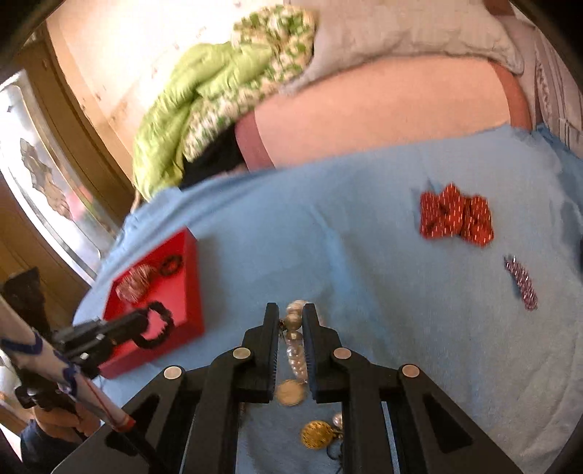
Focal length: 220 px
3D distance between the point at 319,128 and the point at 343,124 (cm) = 5.8
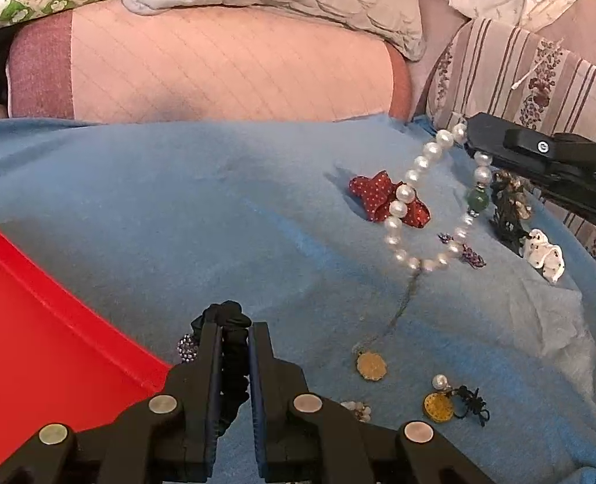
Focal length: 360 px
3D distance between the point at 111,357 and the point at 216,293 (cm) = 9.2
